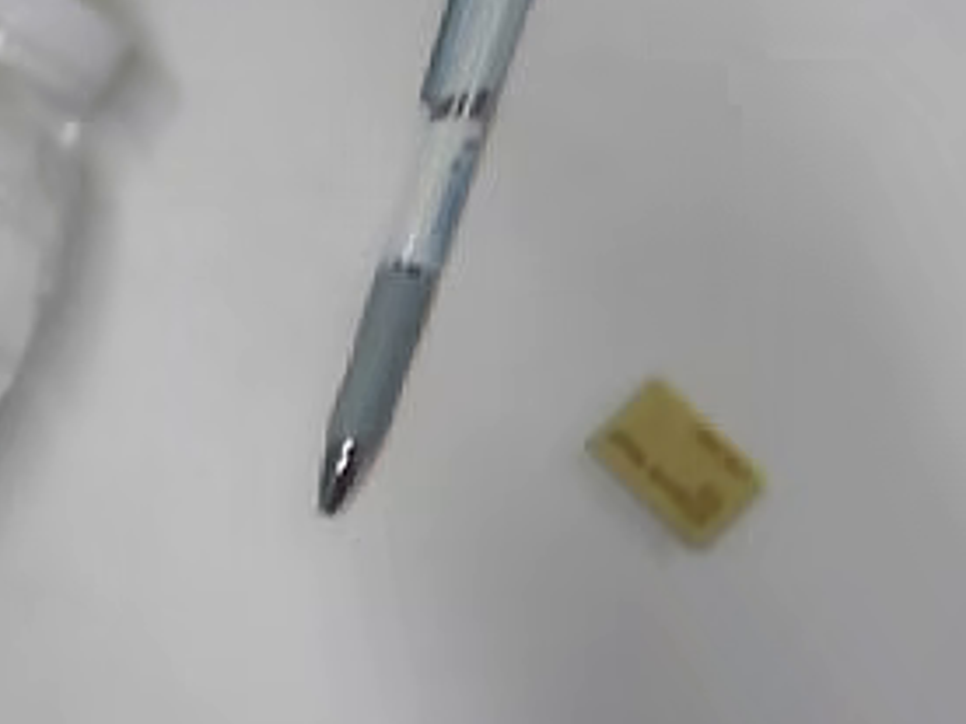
Is a small leftward camera yaw a good way to centre the yellow eraser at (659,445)?
Answer:
no
If the yellow eraser were pushed to the left in the image, would it end up nearer the photo's centre?
Answer:
yes
